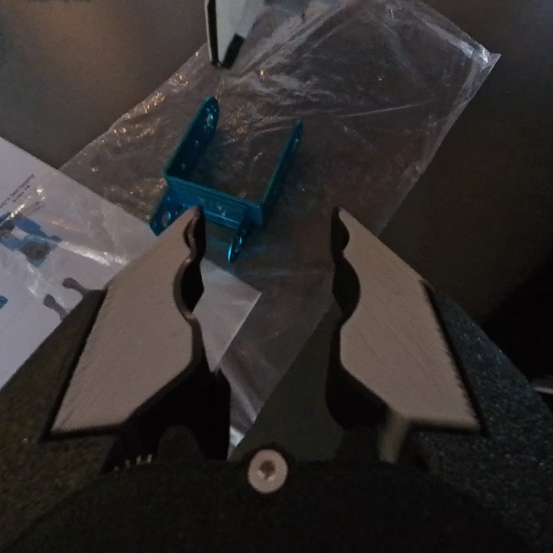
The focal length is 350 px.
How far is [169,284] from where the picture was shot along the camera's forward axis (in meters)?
0.093

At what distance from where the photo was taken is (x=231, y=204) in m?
0.173

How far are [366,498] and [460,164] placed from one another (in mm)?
207

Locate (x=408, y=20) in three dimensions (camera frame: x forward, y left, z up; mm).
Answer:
(242, -97, 190)

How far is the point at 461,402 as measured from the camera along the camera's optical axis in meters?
0.068

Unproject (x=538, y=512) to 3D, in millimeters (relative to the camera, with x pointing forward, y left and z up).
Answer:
(55, -38, -33)

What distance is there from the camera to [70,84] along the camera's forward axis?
0.744 feet

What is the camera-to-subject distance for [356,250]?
10.7cm

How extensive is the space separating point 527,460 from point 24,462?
80 millimetres

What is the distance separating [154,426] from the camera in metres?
0.068

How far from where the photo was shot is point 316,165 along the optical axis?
20.6 cm

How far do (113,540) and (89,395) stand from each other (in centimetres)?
2.7

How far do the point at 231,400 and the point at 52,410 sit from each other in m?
0.110

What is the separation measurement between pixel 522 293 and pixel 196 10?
0.289 meters

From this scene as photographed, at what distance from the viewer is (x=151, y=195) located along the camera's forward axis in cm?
20.1

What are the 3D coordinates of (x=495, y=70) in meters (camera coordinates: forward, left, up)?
(0.228, -0.149, 0.141)

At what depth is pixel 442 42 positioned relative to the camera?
236 mm
